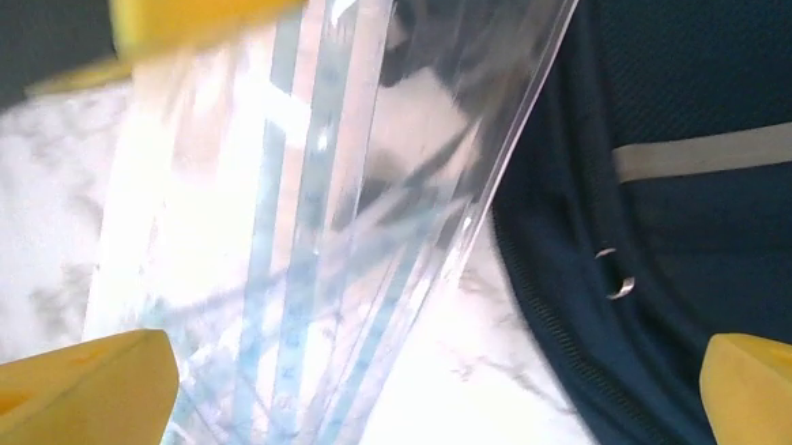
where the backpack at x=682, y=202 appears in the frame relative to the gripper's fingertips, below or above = Above
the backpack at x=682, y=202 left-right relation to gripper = Right
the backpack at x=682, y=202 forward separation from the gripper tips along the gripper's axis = 5.1 centimeters
